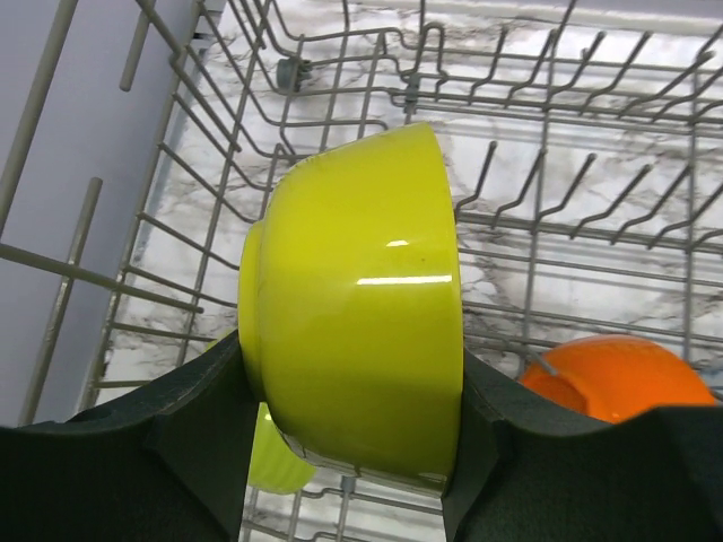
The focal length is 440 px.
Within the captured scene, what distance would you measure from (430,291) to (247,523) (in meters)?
0.328

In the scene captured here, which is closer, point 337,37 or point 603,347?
point 603,347

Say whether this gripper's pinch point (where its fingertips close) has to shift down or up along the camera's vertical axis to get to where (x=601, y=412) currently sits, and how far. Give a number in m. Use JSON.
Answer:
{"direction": "down", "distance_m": 0.047}

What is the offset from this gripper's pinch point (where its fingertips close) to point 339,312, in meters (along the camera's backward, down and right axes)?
(0.057, -0.011, 0.001)

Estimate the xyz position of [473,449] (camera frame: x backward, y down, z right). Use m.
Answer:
(-0.082, 0.032, 0.020)

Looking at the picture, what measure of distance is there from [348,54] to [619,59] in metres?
0.248

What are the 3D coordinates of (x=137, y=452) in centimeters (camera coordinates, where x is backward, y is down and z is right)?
(-6.5, 2.6, -3.4)

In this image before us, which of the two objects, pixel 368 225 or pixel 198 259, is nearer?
pixel 368 225

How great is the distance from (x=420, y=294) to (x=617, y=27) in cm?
44.9

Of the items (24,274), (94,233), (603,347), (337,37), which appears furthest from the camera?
(337,37)

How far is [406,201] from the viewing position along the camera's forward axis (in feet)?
0.314

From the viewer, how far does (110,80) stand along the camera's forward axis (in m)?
0.383

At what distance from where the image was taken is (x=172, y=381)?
9.4 centimetres

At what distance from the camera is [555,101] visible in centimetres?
39.5

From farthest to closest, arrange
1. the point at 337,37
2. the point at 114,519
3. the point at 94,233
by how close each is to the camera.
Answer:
1. the point at 337,37
2. the point at 94,233
3. the point at 114,519

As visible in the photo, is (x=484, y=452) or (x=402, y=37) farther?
(x=402, y=37)

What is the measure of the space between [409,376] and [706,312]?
0.357 m

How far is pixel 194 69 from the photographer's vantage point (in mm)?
440

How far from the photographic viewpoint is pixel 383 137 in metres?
0.116

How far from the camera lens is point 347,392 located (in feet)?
0.312

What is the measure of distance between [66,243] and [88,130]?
97 millimetres

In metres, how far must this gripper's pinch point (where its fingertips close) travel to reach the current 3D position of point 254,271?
0.049

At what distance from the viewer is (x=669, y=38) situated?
0.394 meters

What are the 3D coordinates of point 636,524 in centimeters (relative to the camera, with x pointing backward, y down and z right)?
(-3.9, 2.2, 2.4)

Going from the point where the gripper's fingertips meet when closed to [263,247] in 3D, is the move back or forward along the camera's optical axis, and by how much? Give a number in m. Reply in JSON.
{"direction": "back", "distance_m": 0.045}

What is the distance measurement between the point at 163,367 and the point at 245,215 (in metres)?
0.148

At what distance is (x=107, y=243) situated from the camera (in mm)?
410
